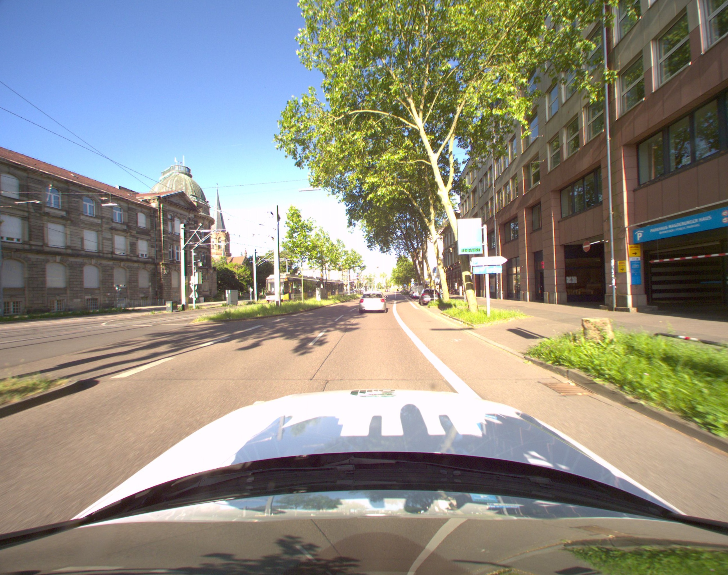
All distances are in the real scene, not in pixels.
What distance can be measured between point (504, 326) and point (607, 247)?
25.9 ft

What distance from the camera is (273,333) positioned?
952 centimetres

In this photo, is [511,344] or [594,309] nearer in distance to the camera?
[511,344]

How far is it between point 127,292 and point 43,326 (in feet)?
105

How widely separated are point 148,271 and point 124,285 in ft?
13.9

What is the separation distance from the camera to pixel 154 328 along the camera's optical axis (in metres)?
11.2

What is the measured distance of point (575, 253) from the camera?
17.6 m

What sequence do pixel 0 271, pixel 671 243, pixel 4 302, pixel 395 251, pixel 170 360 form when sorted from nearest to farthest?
1. pixel 170 360
2. pixel 671 243
3. pixel 4 302
4. pixel 0 271
5. pixel 395 251

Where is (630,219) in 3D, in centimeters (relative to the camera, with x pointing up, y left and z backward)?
(285, -1145, -1193)

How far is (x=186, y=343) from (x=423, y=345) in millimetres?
6828

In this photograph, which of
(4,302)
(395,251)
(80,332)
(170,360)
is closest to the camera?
(170,360)

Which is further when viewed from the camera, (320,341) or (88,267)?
(88,267)

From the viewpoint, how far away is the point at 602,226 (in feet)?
45.5

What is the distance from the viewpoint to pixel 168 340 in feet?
27.9

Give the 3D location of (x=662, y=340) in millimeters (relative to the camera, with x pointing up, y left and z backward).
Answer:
(-1061, -5769, -5356)

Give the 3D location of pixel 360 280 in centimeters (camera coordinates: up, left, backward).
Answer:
(110, 188, -5723)

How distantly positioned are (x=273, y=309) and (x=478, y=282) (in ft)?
91.8

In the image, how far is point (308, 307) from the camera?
68.1ft

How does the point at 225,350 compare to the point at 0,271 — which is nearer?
the point at 225,350

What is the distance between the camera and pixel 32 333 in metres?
10.4

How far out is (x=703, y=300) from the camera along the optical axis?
1483cm

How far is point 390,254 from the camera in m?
50.0

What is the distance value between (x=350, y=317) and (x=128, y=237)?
42.9m
